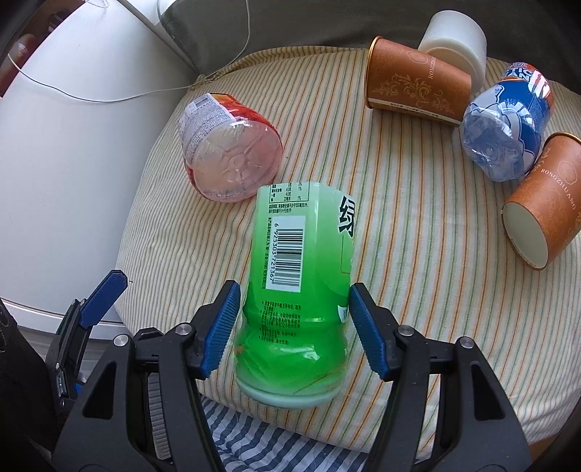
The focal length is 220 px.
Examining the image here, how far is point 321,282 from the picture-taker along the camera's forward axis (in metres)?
0.100

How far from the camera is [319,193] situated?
0.107 meters

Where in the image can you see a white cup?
(454, 39)

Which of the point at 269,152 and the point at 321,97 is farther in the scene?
the point at 321,97

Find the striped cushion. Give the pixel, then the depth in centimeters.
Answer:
[417, 291], 12.6 centimeters

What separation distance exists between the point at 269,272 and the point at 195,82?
48.3 centimetres

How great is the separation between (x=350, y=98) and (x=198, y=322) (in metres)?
0.233

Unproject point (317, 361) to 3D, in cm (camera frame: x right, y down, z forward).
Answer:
(1.2, 6.1, 9.0)

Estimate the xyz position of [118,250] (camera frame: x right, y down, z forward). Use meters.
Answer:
(-0.344, 0.040, 0.344)

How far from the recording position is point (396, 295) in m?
0.131

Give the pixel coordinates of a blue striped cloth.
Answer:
(254,446)

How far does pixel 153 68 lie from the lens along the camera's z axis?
1.033ft

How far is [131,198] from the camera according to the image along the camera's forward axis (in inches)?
14.35

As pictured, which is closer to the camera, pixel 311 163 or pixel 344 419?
pixel 344 419

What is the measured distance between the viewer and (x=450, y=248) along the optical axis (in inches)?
4.88

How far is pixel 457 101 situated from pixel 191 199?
284mm

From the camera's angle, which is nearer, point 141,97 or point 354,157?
point 354,157

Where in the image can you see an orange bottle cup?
[228, 148]

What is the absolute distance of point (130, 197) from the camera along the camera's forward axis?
0.361 m

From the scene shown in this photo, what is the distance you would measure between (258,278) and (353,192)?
4.06 inches

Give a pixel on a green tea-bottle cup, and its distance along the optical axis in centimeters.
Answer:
(297, 291), 9.9 centimeters

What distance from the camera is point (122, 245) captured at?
30.9 centimetres
